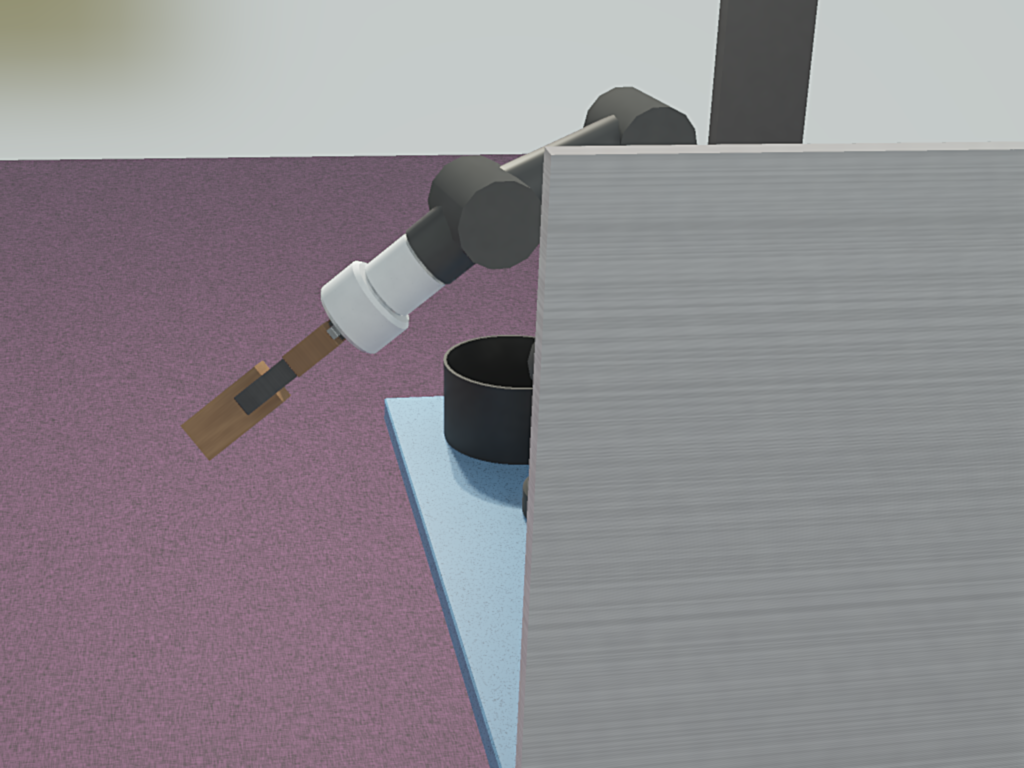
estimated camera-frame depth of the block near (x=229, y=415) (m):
1.56
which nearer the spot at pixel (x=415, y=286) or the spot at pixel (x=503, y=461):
spot at pixel (x=415, y=286)
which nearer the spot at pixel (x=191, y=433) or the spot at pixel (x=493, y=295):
spot at pixel (x=191, y=433)
